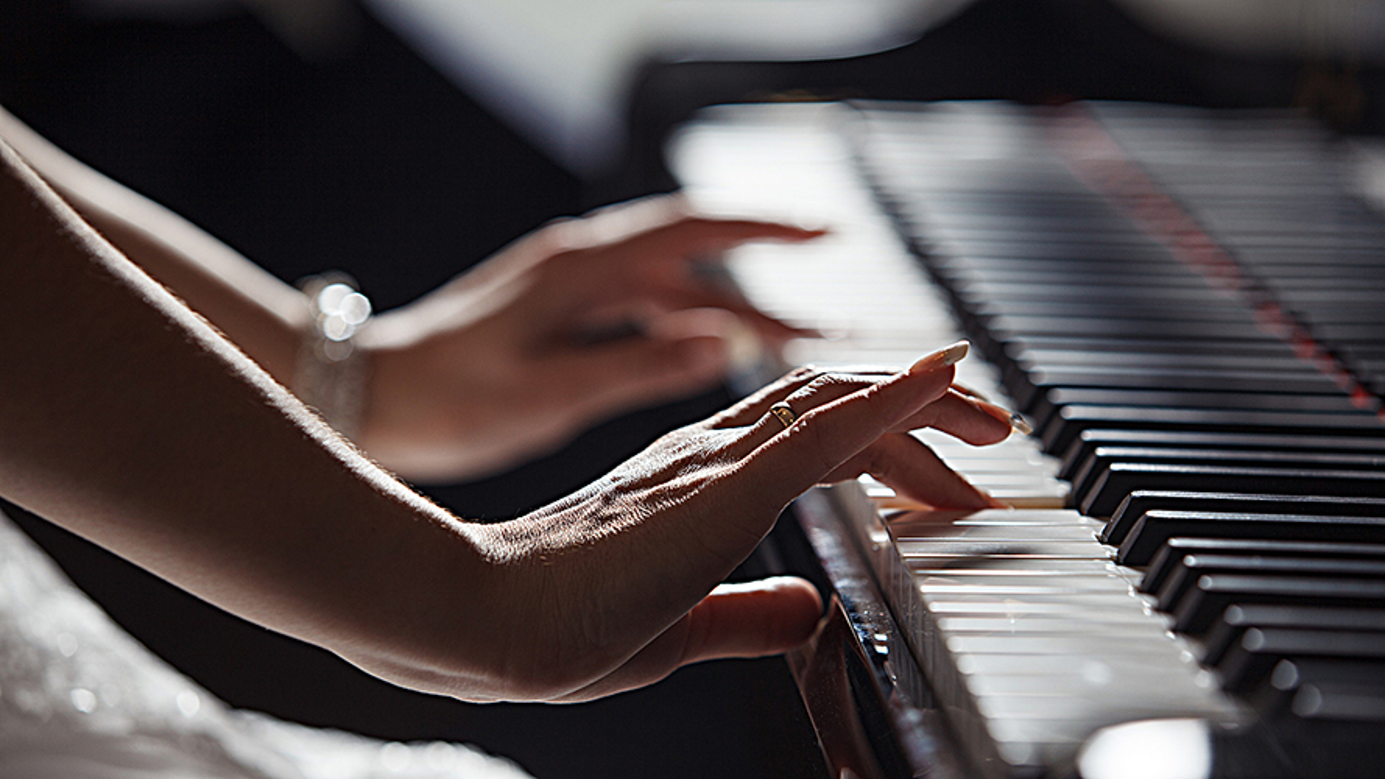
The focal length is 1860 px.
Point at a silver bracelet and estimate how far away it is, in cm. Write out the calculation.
Position in the image: (334, 352)
Edge pixels: (332, 273), (341, 433)
Size in the image = √((341 - 332)² + (433 - 273)²) = 160 px
Actual size ≈ 6.0 cm
Distance = focal length × actual size / size in the image = 1860 × 6.0 / 160 = 69.8 cm
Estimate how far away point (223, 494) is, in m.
0.389
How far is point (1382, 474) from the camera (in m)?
0.445
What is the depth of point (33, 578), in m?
0.583
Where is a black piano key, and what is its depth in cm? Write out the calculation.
Position in the image: (1201, 421)
Edge pixels: (1049, 424), (1382, 424)
Size in the image = 1382 - 1049 = 333 px
Actual size ≈ 8.6 cm
Distance = focal length × actual size / size in the image = 1860 × 8.6 / 333 = 48.0 cm
